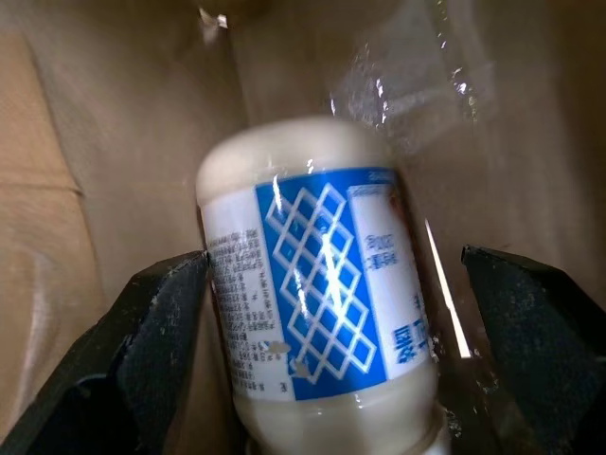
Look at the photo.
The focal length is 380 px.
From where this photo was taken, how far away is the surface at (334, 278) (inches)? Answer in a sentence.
The surface at (334, 278) is at a depth of 3.4 in.
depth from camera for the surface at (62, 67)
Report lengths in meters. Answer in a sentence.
The surface at (62, 67) lies at roughly 0.095 m from the camera.
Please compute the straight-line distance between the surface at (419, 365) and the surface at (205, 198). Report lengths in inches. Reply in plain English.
Straight-line distance, the surface at (419, 365) to the surface at (205, 198): 2.7 in.
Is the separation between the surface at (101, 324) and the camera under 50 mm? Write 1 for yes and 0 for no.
0
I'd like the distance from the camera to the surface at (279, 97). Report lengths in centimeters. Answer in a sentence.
Along the camera's viewing axis, the surface at (279, 97) is 14.3 cm out.
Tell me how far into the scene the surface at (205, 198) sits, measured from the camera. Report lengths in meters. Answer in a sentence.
The surface at (205, 198) is at a depth of 0.101 m.
